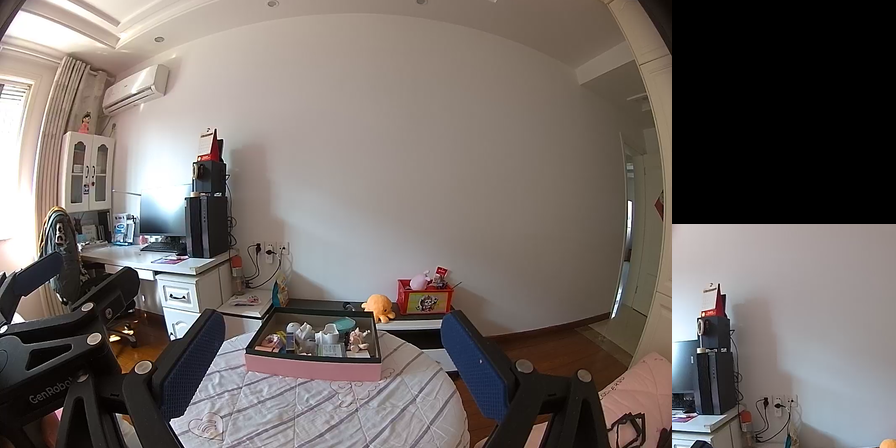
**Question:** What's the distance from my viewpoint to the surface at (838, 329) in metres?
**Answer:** 1.66 m

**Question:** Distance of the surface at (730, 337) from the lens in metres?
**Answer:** 1.77 m

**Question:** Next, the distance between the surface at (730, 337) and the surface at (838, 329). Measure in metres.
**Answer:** 0.76 m

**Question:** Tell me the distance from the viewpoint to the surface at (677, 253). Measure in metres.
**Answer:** 1.97 m

